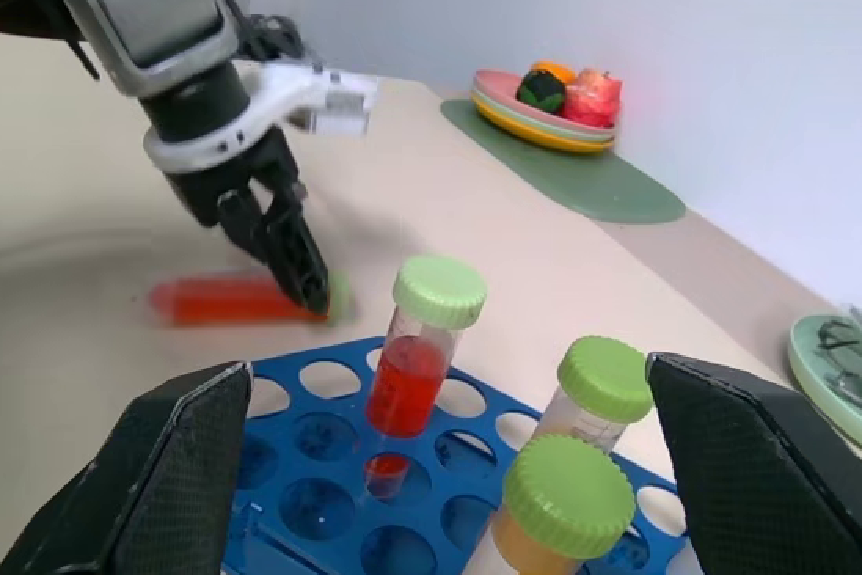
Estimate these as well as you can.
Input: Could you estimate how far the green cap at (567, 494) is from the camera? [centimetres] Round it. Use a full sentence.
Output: In this image, the depth of the green cap at (567, 494) is roughly 17 centimetres.
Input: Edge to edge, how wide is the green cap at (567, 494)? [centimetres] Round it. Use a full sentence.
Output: Width-wise, the green cap at (567, 494) comes in at 3 centimetres.
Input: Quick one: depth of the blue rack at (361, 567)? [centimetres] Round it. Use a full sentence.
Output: In this image, the depth of the blue rack at (361, 567) is roughly 21 centimetres.
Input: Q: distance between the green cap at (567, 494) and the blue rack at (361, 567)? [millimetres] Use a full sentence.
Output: distance from the green cap at (567, 494) to the blue rack at (361, 567) is roughly 84 millimetres
